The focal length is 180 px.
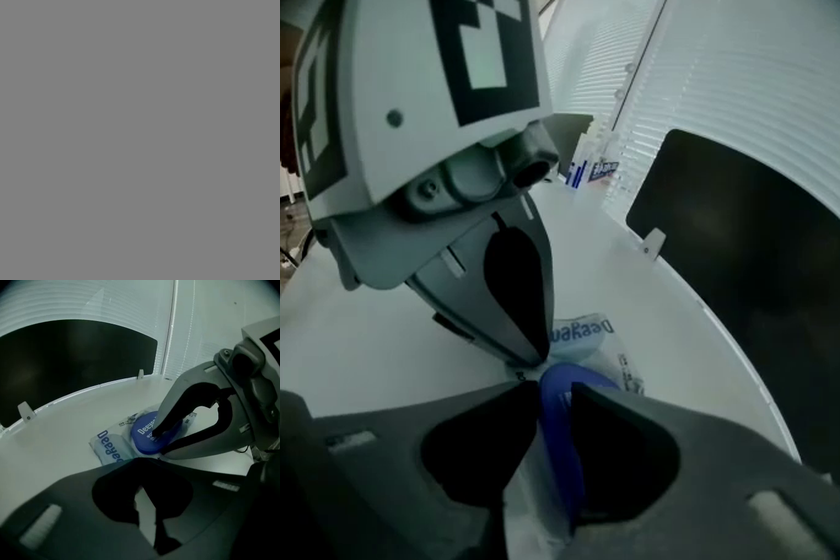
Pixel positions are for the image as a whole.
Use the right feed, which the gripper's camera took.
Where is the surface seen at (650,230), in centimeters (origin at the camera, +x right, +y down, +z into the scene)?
(18.4, -10.3, 35.4)

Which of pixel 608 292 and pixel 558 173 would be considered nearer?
pixel 608 292

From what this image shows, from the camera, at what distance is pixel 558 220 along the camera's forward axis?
35.9cm

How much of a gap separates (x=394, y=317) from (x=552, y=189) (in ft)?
1.66

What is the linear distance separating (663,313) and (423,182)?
11.12 inches

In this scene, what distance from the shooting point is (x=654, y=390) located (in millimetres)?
152

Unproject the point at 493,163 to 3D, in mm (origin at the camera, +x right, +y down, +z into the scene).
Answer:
(-32, -57, 79)

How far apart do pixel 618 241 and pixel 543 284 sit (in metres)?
0.28

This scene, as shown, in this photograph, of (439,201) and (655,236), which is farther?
(655,236)

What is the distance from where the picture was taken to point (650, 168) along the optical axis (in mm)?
334

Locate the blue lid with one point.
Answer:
(563, 447)

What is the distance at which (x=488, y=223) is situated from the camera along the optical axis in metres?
0.10

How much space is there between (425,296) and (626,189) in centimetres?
48.4

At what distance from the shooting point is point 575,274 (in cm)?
24.5

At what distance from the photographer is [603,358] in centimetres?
13.7

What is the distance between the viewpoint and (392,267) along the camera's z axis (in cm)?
5.9

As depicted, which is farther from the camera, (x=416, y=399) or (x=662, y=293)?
(x=662, y=293)

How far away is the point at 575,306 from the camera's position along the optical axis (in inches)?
7.96
